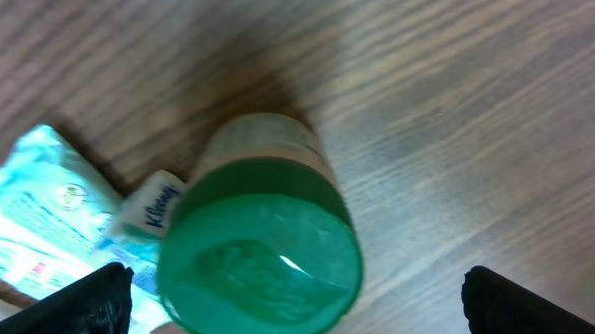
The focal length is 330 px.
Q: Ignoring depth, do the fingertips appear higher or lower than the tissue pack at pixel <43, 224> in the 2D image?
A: lower
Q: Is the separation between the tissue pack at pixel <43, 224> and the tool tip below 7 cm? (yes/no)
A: no
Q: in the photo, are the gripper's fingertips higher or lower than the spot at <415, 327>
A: higher
